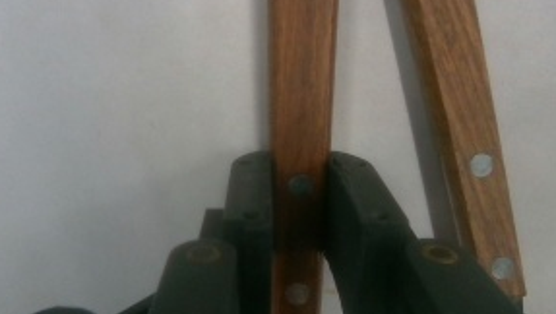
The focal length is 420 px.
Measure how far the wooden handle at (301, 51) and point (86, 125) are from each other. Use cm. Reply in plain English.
The distance separating the wooden handle at (301, 51) and point (86, 125) is roughly 6 cm.
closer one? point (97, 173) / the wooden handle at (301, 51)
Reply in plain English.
Looking at point (97, 173) and the wooden handle at (301, 51), what sits nearer the lens is the wooden handle at (301, 51).
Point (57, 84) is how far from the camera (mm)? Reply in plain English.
From the lens, point (57, 84) is about 102 mm away.
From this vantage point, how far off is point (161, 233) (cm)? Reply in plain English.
Point (161, 233) is at a depth of 11 cm.
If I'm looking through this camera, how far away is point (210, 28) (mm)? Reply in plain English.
Measured from the camera, point (210, 28) is 104 mm away.
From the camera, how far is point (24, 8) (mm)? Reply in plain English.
The estimated depth of point (24, 8) from the camera is 99 mm.
